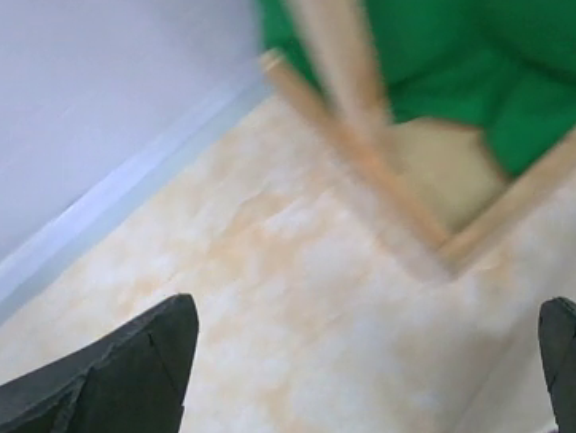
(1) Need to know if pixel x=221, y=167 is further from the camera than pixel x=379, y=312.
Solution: yes
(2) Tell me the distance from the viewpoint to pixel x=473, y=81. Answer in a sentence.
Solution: The camera is 48.5 cm from pixel x=473, y=81.
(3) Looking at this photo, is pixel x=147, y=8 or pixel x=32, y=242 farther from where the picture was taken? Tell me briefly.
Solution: Probably pixel x=32, y=242.
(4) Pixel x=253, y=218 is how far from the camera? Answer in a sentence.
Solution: It's about 53.0 cm away.
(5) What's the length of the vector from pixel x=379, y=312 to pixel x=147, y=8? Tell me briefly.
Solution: About 28.4 cm apart.
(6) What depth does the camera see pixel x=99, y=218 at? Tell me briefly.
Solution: 57.0 cm.
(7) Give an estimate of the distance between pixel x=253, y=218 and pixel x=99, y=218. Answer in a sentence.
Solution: That's roughly 14.2 cm.
